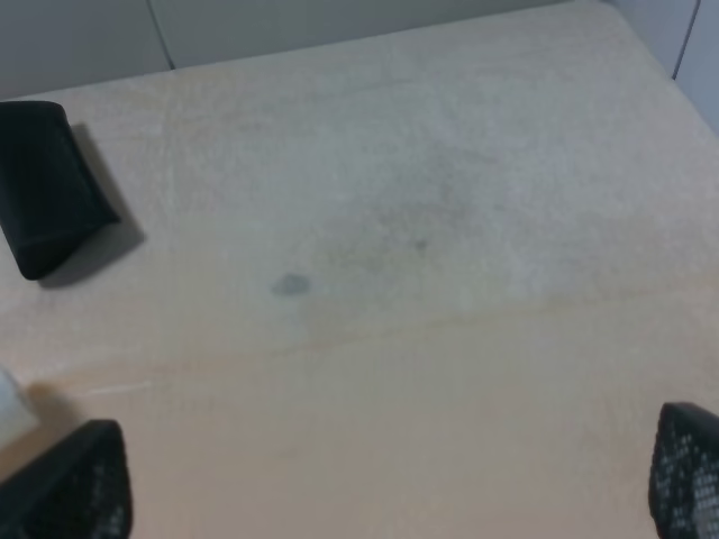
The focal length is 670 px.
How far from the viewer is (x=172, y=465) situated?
387mm

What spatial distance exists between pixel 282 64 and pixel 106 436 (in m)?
0.584

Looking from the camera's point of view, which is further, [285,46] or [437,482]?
[285,46]

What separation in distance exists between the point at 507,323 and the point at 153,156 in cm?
32.9

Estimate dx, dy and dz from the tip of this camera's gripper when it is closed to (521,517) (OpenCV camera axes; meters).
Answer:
(0.080, 0.094, 0.232)

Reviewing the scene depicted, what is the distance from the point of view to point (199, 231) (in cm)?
50.8

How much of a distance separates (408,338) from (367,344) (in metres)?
0.026

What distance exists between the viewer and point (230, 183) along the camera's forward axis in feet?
1.776

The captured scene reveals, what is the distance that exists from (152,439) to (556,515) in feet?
0.751

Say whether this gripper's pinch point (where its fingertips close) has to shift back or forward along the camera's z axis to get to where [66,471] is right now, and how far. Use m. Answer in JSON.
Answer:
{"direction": "back", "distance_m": 0.025}

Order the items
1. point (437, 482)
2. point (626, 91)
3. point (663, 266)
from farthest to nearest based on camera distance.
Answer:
point (626, 91) > point (663, 266) > point (437, 482)

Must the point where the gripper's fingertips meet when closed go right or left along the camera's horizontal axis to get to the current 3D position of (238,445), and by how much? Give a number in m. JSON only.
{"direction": "left", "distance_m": 0.073}

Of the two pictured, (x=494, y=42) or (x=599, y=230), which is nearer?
(x=599, y=230)

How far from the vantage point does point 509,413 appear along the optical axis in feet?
1.277

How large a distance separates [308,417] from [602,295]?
203 millimetres

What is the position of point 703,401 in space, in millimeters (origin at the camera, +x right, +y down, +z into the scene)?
(195, 72, 385)

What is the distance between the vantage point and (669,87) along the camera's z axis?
574mm

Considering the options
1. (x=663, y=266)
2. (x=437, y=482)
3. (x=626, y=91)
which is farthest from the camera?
(x=626, y=91)

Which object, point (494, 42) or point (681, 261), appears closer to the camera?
point (681, 261)

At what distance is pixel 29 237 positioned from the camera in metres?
0.460

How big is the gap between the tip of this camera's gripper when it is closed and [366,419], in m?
0.281

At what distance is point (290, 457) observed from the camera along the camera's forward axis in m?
0.384

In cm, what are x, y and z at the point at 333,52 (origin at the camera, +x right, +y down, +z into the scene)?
(-2.3, -21.2, 65.1)

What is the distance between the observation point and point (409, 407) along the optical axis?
0.398 meters

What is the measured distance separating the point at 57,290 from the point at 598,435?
368 mm

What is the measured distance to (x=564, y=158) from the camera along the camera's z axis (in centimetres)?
52.6

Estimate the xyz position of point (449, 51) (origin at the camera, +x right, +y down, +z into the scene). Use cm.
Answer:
(8.7, -20.8, 63.5)
